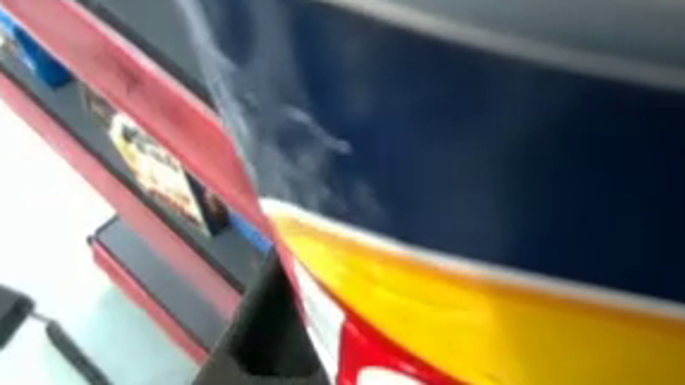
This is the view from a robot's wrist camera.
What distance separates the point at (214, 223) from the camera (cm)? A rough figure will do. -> 83cm
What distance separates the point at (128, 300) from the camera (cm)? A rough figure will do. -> 145cm
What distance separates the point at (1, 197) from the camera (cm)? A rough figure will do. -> 165cm
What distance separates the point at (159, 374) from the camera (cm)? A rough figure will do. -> 136cm
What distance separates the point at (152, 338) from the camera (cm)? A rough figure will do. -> 139cm
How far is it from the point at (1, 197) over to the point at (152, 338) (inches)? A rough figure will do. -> 19in
